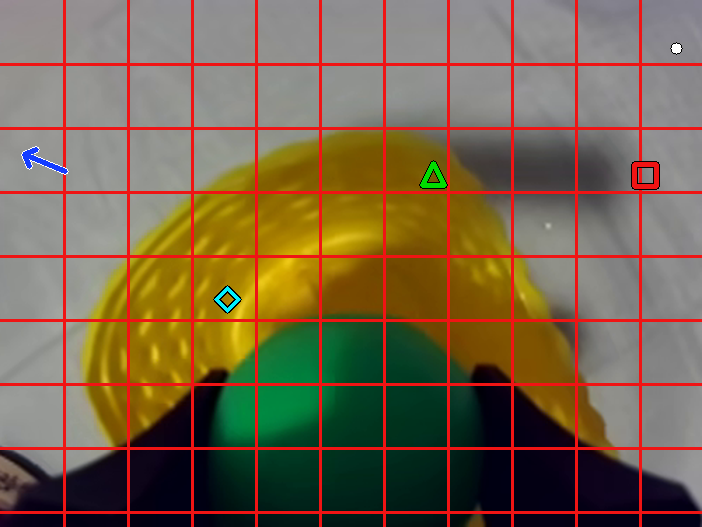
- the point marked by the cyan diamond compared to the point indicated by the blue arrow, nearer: The point marked by the cyan diamond
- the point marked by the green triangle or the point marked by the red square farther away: The point marked by the red square
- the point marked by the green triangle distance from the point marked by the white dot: 19.8 centimetres
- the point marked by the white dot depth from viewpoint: 26.6 centimetres
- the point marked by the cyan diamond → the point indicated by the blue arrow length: 21.3 centimetres
